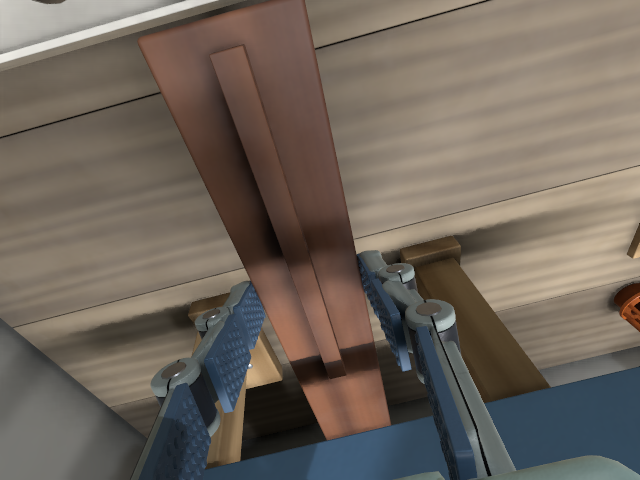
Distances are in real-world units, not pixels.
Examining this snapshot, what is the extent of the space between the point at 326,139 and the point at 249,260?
0.073 metres

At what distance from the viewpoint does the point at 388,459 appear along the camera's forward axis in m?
0.157

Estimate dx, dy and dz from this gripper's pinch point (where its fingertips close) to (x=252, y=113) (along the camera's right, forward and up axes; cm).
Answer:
(-2.0, -4.7, 7.9)

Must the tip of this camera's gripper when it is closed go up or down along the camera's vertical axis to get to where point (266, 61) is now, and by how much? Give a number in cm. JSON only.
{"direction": "up", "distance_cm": 9.7}

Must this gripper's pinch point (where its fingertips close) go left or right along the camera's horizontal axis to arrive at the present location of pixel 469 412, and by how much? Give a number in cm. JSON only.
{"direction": "right", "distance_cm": 3.7}

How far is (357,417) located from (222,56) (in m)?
0.274

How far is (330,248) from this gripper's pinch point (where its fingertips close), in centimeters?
2.9

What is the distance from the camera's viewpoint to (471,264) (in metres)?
0.318

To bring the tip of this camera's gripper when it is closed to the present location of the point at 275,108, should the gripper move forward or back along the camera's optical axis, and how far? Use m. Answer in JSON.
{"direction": "back", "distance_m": 0.040}

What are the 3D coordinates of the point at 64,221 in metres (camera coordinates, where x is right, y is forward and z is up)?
(-0.193, 0.244, 0.014)

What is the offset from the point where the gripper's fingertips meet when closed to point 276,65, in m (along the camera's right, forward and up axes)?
(-0.011, -0.048, 0.096)

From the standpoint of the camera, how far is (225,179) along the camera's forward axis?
0.465 ft

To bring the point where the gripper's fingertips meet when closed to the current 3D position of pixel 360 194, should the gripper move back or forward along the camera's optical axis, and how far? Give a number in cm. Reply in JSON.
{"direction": "forward", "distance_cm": 9.3}

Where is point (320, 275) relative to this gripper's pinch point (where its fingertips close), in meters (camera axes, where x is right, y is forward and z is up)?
(0.006, 0.011, 0.012)

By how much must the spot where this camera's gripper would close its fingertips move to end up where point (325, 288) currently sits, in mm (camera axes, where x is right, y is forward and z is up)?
(8, 17, 4)

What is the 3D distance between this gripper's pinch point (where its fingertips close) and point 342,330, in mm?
51

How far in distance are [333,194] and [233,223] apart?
50 mm

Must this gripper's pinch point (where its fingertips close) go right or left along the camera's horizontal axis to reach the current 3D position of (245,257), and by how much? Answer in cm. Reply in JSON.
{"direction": "left", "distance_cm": 3.3}

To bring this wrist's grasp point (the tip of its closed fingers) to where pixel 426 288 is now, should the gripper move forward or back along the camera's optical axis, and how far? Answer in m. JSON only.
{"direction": "forward", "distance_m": 0.097}

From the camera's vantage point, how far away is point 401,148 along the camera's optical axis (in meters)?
0.242
